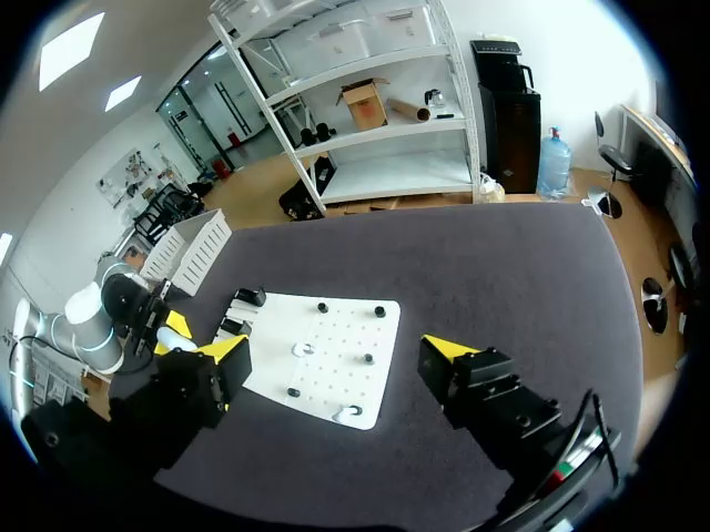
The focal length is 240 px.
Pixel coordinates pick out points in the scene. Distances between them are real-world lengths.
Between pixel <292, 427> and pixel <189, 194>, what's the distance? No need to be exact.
119 inches
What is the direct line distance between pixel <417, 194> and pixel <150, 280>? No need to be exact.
63 inches
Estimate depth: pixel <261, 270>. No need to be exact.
17 inches
